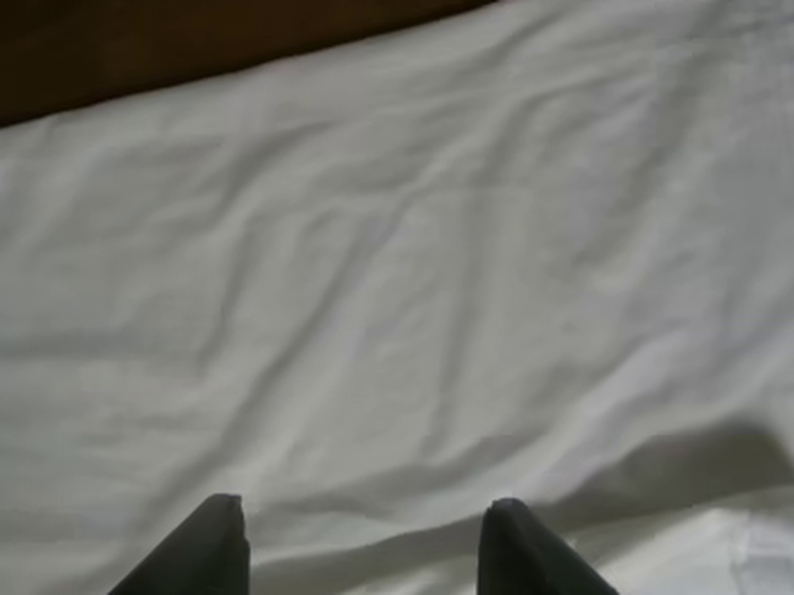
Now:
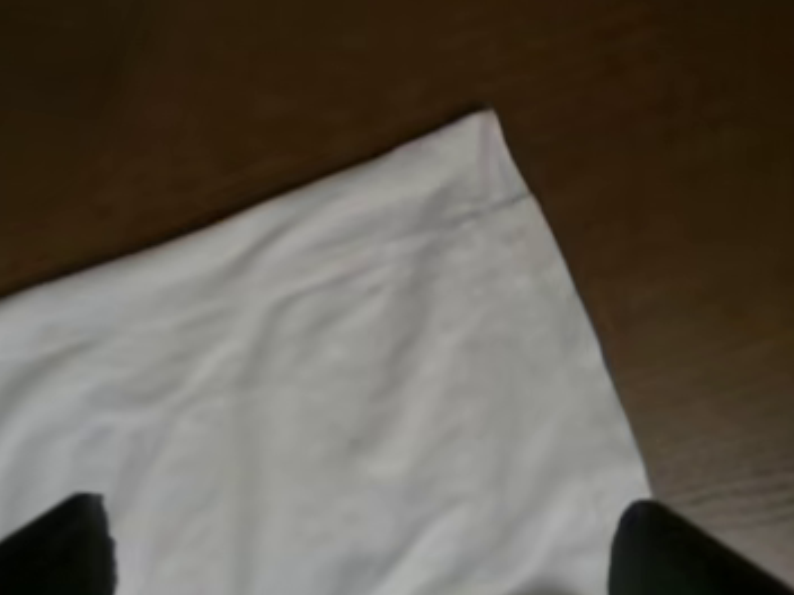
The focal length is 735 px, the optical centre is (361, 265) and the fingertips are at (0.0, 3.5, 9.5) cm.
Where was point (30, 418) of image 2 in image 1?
[262, 193]
